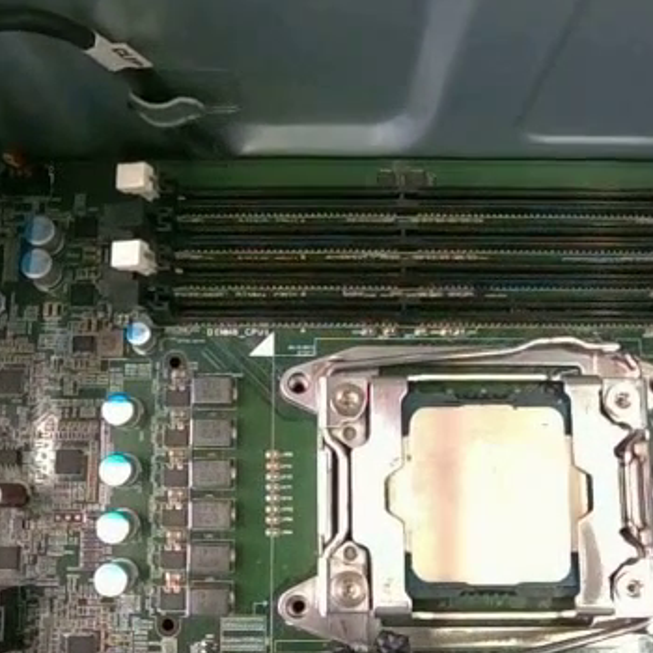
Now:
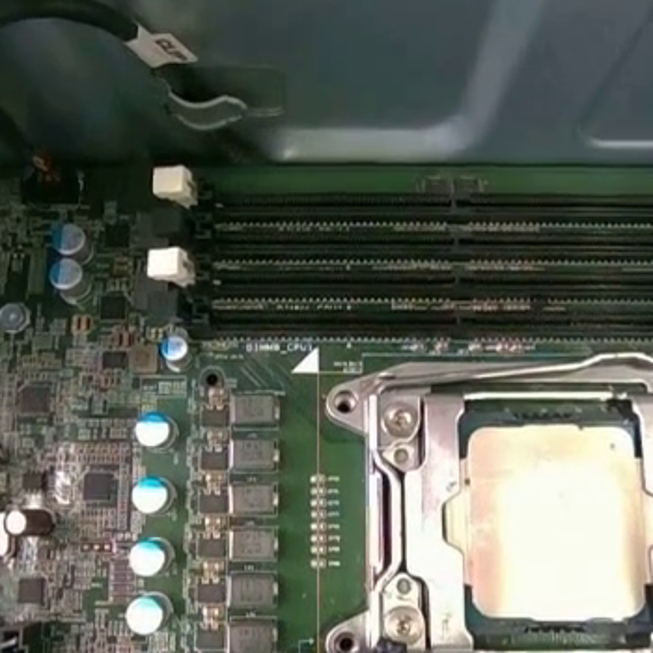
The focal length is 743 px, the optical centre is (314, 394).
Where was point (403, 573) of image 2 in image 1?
[349, 541]
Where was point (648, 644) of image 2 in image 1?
[573, 606]
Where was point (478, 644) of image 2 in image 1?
[417, 606]
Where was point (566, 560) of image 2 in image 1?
[498, 530]
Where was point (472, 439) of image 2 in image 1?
[415, 418]
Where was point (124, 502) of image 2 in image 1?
[92, 476]
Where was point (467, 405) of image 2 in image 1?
[411, 386]
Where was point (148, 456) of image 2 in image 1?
[115, 433]
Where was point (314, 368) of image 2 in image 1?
[270, 351]
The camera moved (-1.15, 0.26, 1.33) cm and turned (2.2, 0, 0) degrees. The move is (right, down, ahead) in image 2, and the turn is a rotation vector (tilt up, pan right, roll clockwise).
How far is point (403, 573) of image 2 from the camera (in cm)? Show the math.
In image 1: (349, 541)
Lens distortion: small
Corrected for the turn = (349, 541) rotated by (-2.2, 0, 0) degrees = (349, 571)
Disparity in x = 349 - 403 = -54 px
Pixels from centre = 349 - 314 = 35 px
Depth = (focal length · move right - pixels from centre · move ahead) / disparity = (743 · (-1.15) - 35 · 1.33) / (-54) = (-854.45 - 46.55) / (-54) = -901 / (-54) = 16.7 cm
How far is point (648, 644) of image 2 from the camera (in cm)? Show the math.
In image 1: (573, 606)
Lens distortion: small
Corrected for the turn = (573, 606) rotated by (-2.2, 0, 0) degrees = (576, 637)
Disparity in x = 576 - 648 = -72 px
Pixels from centre = 576 - 314 = 262 px
Depth = (focal length · move right - pixels from centre · move ahead) / disparity = (743 · (-1.15) - 262 · 1.33) / (-72) = (-854.45 - 348.46) / (-72) = -1202.91 / (-72) = 16.7 cm
